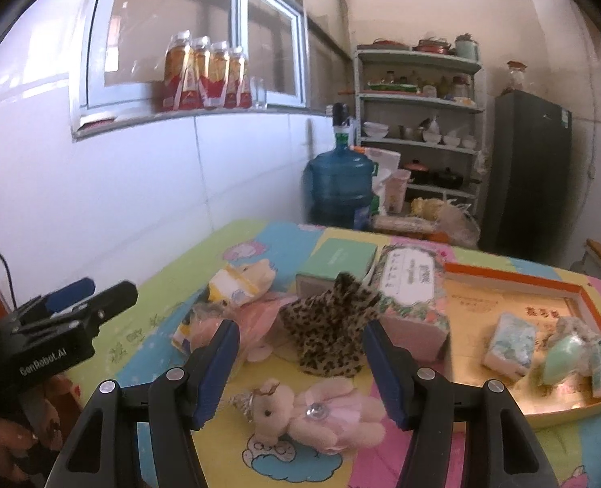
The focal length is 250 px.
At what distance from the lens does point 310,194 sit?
3.500 feet

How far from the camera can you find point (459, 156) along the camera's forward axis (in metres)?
1.711

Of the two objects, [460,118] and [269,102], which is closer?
[269,102]

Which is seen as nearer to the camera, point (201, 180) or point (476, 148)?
point (201, 180)

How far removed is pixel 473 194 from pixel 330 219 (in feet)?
4.479

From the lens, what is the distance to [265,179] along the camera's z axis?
2.390ft

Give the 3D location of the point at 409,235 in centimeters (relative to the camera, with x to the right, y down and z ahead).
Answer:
(43.9, -3.9, 93.7)

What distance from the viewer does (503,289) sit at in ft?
0.893

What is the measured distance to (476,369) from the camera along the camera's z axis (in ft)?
0.581

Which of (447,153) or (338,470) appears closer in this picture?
(338,470)

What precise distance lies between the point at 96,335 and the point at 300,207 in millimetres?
919

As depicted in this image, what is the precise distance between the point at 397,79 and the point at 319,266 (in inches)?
86.12

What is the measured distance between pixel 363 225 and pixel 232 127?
67.1 cm

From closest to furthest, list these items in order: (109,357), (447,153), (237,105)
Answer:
1. (109,357)
2. (237,105)
3. (447,153)

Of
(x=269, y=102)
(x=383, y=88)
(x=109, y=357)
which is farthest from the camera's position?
(x=383, y=88)

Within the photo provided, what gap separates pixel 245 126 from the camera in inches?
23.39

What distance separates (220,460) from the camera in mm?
131

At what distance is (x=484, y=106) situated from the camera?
4.059 feet

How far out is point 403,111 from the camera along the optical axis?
1780 mm

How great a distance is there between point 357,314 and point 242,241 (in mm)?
338

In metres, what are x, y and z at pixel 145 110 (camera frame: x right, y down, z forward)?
(-0.315, -0.280, 0.383)

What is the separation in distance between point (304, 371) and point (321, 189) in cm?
87.0

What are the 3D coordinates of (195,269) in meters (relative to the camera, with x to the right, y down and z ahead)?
(-0.179, 0.042, 0.394)
